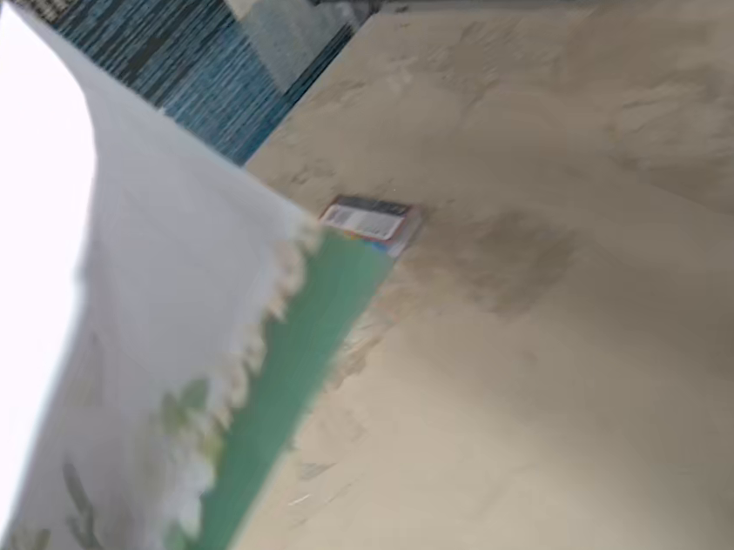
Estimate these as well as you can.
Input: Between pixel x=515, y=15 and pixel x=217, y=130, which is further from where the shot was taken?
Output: pixel x=217, y=130
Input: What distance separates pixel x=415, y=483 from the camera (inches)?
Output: 14.7 inches
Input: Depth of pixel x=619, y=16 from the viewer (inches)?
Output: 21.9 inches
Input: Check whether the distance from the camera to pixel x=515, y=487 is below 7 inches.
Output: no
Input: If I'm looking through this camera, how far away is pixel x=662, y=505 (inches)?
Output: 12.4 inches
